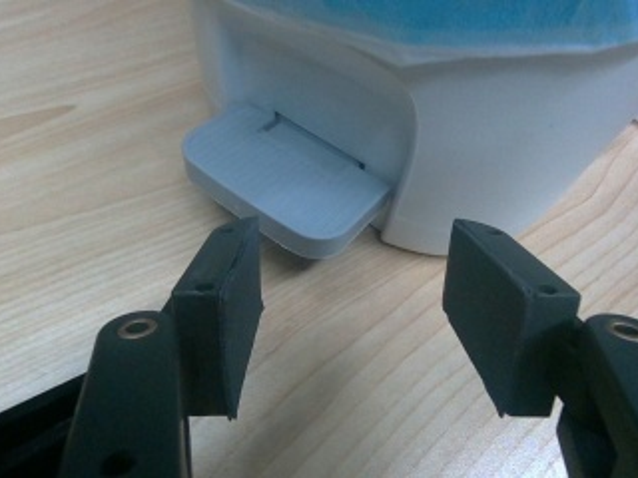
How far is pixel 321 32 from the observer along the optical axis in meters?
0.10

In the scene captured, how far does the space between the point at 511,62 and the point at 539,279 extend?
1.95 inches

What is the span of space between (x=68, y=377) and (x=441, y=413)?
11.5 cm

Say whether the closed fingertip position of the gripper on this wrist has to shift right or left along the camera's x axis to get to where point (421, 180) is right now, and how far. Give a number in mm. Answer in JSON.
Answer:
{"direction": "right", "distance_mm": 23}

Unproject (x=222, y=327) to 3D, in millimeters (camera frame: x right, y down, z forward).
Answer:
(-17, 15, 74)

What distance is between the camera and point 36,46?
0.21m

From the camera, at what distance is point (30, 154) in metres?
0.18

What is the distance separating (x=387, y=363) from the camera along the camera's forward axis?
0.468 feet

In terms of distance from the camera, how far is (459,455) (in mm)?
129

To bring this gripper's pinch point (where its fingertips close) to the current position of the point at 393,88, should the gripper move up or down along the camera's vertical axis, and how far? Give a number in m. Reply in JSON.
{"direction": "up", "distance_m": 0.046}

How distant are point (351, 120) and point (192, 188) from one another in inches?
2.90

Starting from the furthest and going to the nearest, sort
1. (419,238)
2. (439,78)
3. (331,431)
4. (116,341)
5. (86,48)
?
(86,48)
(419,238)
(331,431)
(439,78)
(116,341)

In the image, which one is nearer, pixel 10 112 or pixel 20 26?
pixel 10 112

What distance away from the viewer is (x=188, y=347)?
0.08 metres

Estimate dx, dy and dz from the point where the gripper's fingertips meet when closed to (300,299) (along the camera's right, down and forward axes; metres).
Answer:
(-0.015, 0.014, 0.039)

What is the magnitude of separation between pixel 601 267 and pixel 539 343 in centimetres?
12.4

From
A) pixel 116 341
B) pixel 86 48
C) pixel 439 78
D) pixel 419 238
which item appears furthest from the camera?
pixel 86 48

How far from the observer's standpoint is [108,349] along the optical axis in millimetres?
64

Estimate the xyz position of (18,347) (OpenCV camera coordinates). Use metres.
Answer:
(-0.094, 0.034, 0.134)

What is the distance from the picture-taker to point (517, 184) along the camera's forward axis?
13.5cm

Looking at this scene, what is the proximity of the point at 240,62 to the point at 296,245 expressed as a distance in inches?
2.75

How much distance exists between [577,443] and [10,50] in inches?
10.70

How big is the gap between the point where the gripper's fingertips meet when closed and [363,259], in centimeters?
5.1

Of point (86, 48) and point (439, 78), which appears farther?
point (86, 48)

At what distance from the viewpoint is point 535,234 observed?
180mm

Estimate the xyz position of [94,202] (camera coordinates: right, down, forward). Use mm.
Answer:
(-87, -14, 167)

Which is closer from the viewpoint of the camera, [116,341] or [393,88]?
[116,341]
